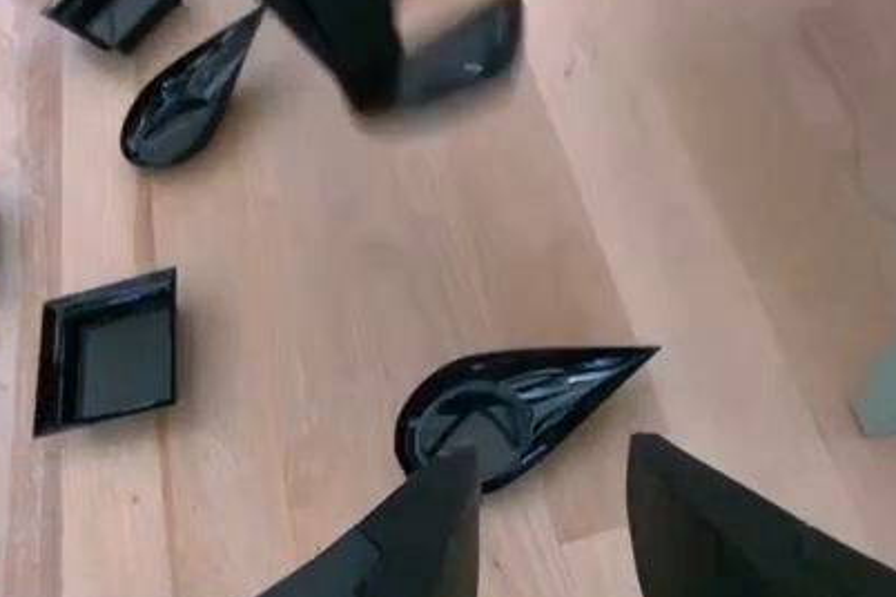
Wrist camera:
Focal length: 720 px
Which horizontal direction in the frame should the gripper slide to line up with the small square plate located at (110,326)?

left

In terms of horizontal position, is the gripper to the right of the black teardrop-shaped mini plate located at (179,105)? Write 1 for yes and 0 for no.

1

Would the fingertips end up beyond the small square plate located at (110,326) if the gripper moved forward exactly 0.3 m? Write 1 for yes and 0 for no.

1

Can you tell me whether moving the gripper 0.49 m forward would bring its fingertips beyond the black teardrop-shaped mini plate located at (179,105)? Write 1 for yes and 0 for no.

1

